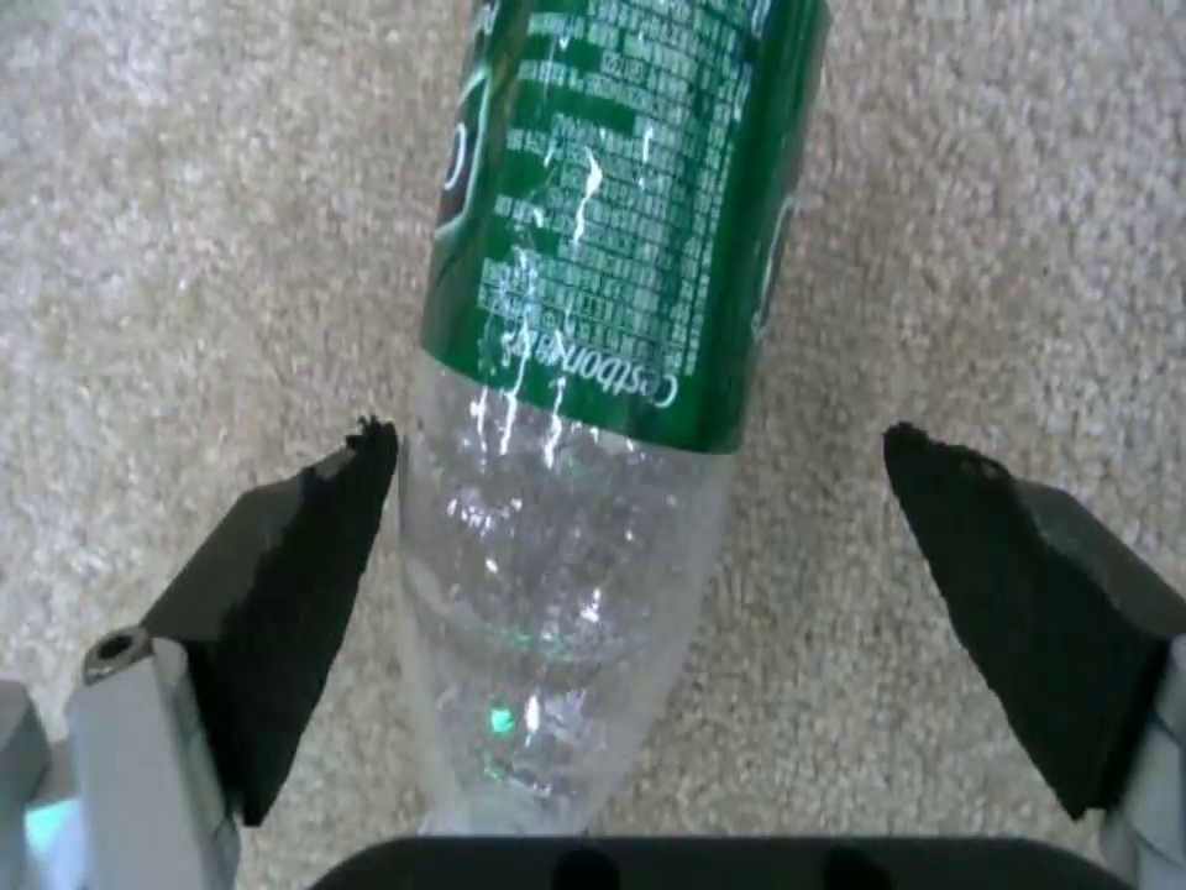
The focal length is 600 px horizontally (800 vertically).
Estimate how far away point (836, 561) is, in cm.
13.9
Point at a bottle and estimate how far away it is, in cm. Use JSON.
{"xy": [593, 409], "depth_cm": 8.9}
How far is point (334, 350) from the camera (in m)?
0.147
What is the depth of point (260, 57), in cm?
14.6
